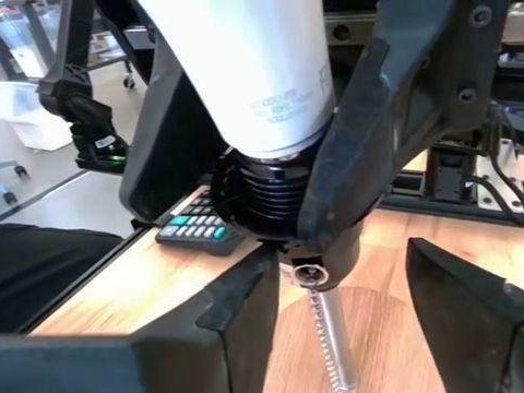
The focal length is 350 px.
the black calculator seen at (194, 229) observed depth (inches)	15.5
L/R of the black calculator seen at (194, 229) w.r.t. gripper	left
